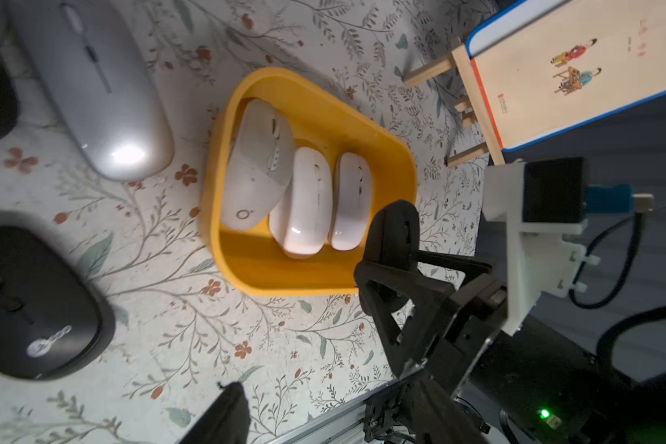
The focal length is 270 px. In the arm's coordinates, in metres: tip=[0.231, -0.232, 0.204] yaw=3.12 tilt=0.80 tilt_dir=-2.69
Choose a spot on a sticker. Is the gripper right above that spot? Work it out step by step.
Sticker: pixel (40, 346)
Spot straight below the gripper: (177, 281)
Error right in the image ≈ -0.081 m
Error up in the image ≈ -0.015 m
Image right, in the arm's axes = (cos(yaw), sin(yaw)) = (cos(3.12), sin(3.12)) = (-1.000, 0.022)
Image up, in the arm's axes = (-sin(yaw), cos(yaw)) = (-0.022, -1.000)
Move = error right * image right + error up * image up = -0.081 * (-1.000, 0.022) + (-0.015) * (-0.022, -1.000) = (0.081, 0.013) m
New position = tip + move = (0.231, -0.232) + (0.081, 0.013) = (0.312, -0.219) m
Distance to move = sqrt(0.081^2 + 0.013^2) = 0.082 m
Lined up (within 0.02 m)? 0.082 >= 0.02, so no
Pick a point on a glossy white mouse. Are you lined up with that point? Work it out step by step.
Glossy white mouse: pixel (351, 176)
Spot straight below the gripper: (177, 281)
Error right in the image ≈ 0.179 m
Error up in the image ≈ 0.088 m
Image right, in the arm's axes = (cos(yaw), sin(yaw)) = (cos(3.12), sin(3.12)) = (-1.000, 0.022)
Image up, in the arm's axes = (-sin(yaw), cos(yaw)) = (-0.022, -1.000)
Move = error right * image right + error up * image up = 0.179 * (-1.000, 0.022) + 0.088 * (-0.022, -1.000) = (-0.181, -0.084) m
New position = tip + move = (0.231, -0.232) + (-0.181, -0.084) = (0.050, -0.316) m
Distance to move = sqrt((-0.181)^2 + (-0.084)^2) = 0.200 m
Lined up (within 0.02 m)? 0.200 >= 0.02, so no
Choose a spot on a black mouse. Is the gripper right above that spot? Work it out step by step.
Black mouse: pixel (31, 320)
Spot straight below the gripper: (177, 281)
Error right in the image ≈ -0.082 m
Error up in the image ≈ 0.000 m
Image right, in the arm's axes = (cos(yaw), sin(yaw)) = (cos(3.12), sin(3.12)) = (-1.000, 0.022)
Image up, in the arm's axes = (-sin(yaw), cos(yaw)) = (-0.022, -1.000)
Move = error right * image right + error up * image up = -0.082 * (-1.000, 0.022) + 0.000 * (-0.022, -1.000) = (0.082, -0.002) m
New position = tip + move = (0.231, -0.232) + (0.082, -0.002) = (0.313, -0.234) m
Distance to move = sqrt(0.082^2 + (-0.002)^2) = 0.082 m
Lined up (within 0.02 m)? 0.082 >= 0.02, so no
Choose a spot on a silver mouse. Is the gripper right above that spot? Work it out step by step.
Silver mouse: pixel (72, 30)
Spot straight below the gripper: (177, 281)
Error right in the image ≈ -0.050 m
Error up in the image ≈ 0.153 m
Image right, in the arm's axes = (cos(yaw), sin(yaw)) = (cos(3.12), sin(3.12)) = (-1.000, 0.022)
Image up, in the arm's axes = (-sin(yaw), cos(yaw)) = (-0.022, -1.000)
Move = error right * image right + error up * image up = -0.050 * (-1.000, 0.022) + 0.153 * (-0.022, -1.000) = (0.047, -0.154) m
New position = tip + move = (0.231, -0.232) + (0.047, -0.154) = (0.278, -0.386) m
Distance to move = sqrt(0.047^2 + (-0.154)^2) = 0.161 m
Lined up (within 0.02 m)? 0.161 >= 0.02, so no
